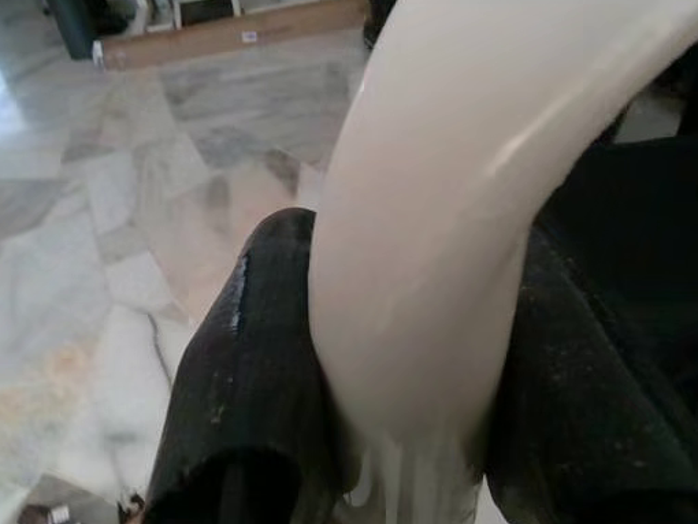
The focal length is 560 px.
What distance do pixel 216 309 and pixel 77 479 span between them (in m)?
0.89

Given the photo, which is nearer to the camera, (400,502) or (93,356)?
(400,502)

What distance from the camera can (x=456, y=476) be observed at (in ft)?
0.22

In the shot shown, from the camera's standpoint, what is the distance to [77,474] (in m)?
0.81

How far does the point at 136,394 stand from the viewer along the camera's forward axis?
35.17 inches

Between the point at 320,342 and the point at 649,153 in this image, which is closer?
the point at 320,342

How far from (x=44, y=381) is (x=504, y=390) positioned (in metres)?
1.03

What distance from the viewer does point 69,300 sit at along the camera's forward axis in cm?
105.5

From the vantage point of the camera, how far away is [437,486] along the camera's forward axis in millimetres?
66

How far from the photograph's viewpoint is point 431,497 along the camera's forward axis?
0.07 meters

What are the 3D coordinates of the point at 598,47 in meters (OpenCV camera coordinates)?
(0.025, -0.021, 0.056)

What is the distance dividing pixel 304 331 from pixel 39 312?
3.762 ft

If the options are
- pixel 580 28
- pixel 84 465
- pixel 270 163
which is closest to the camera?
pixel 580 28

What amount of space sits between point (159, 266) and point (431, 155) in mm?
1106

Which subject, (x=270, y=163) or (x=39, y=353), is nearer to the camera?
(x=39, y=353)

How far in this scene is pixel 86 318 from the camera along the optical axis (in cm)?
101.9

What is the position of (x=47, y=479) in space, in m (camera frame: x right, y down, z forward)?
(-0.445, 0.321, 0.808)

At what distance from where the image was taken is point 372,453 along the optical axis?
0.06 m

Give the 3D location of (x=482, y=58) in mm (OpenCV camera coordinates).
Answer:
(14, -22, 60)

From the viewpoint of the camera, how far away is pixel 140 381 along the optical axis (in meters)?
0.91

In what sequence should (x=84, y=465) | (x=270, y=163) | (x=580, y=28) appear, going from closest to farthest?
(x=580, y=28), (x=84, y=465), (x=270, y=163)

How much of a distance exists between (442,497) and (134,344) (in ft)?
3.23

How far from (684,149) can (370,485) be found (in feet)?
3.27
